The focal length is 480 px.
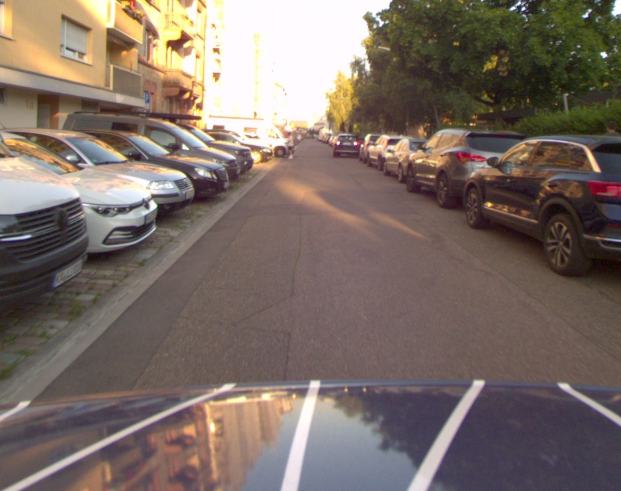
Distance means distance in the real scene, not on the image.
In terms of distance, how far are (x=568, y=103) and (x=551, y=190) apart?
55.1 ft

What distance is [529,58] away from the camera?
16.1 metres

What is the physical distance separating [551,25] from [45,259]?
59.2 feet

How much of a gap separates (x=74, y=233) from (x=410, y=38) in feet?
61.1

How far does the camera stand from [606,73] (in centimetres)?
1586

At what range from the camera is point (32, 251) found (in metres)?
3.82

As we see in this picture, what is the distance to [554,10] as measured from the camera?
16.2m

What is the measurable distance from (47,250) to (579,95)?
73.9 ft

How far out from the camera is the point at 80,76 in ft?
56.3

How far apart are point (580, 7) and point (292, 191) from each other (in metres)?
13.2

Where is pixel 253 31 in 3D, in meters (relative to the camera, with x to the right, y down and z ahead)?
(-6.62, -24.99, 53.34)

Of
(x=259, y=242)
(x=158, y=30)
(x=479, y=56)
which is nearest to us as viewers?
(x=259, y=242)

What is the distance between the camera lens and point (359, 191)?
13484 mm

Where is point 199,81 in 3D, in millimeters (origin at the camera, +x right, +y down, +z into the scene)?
(-8047, -11895, 33748)

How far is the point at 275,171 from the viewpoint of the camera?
21108 mm

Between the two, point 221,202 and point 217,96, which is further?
point 217,96

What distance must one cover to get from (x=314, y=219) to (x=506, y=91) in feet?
52.9

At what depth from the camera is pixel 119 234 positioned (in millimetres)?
5682

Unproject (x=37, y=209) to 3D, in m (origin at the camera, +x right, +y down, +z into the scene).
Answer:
(-2.19, -0.30, 3.96)

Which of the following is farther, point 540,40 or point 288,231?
point 540,40

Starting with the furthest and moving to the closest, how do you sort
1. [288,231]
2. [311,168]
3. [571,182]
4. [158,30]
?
[158,30] → [311,168] → [288,231] → [571,182]

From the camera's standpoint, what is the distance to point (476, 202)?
765 centimetres

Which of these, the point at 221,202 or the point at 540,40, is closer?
the point at 221,202
